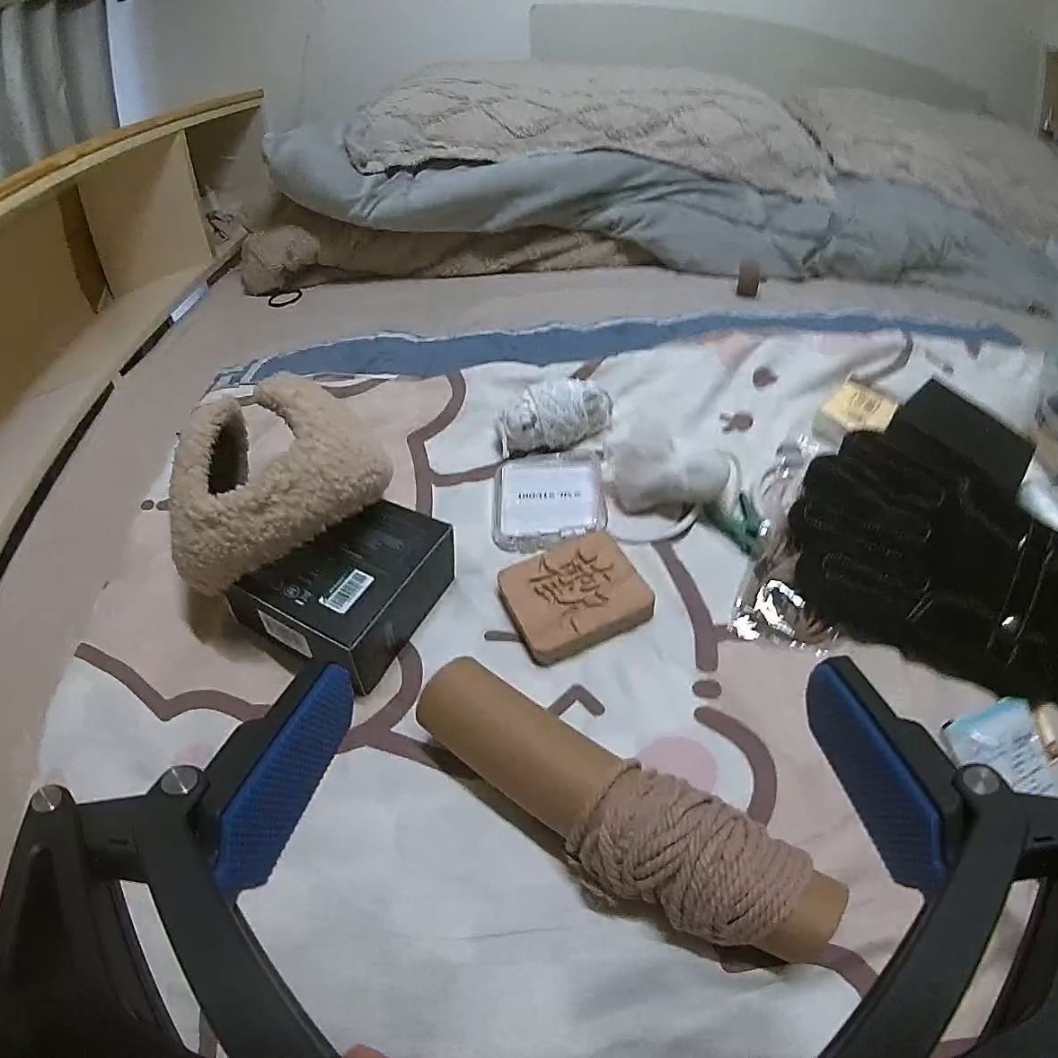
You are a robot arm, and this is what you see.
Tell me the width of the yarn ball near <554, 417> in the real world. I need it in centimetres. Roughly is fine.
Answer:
5 cm
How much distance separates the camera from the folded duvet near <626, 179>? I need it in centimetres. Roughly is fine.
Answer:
61 cm
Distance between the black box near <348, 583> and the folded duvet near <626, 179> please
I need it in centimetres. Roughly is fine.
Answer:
60 cm
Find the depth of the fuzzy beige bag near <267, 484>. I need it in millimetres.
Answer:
233 mm
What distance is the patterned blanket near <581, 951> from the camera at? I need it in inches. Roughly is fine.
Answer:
7 in
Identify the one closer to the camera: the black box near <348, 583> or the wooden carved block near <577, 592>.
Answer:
the black box
